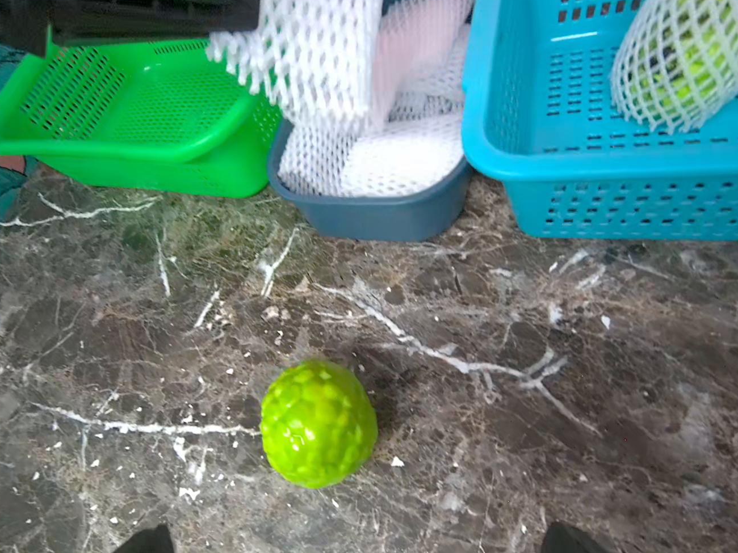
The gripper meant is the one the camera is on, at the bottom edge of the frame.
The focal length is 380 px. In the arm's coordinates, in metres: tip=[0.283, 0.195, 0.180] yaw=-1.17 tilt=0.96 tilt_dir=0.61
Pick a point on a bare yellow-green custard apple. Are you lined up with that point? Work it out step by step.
Bare yellow-green custard apple: pixel (319, 423)
Going straight down, the gripper lands at: (430, 544)
Gap right in the image ~ -0.049 m
Gap up in the image ~ 0.057 m
Image right, in the arm's axes = (cos(yaw), sin(yaw)) = (cos(-1.17), sin(-1.17)) = (0.390, -0.921)
Image up, in the arm's axes = (-sin(yaw), cos(yaw)) = (0.921, 0.390)
Move = gap right * image right + gap up * image up = -0.049 * (0.390, -0.921) + 0.057 * (0.921, 0.390) = (0.033, 0.067) m
New position = tip + move = (0.283, 0.195) + (0.033, 0.067) = (0.316, 0.262) m
Distance to move = sqrt(0.033**2 + 0.067**2) = 0.075 m
Lined up (within 0.02 m)? 0.075 >= 0.02, so no
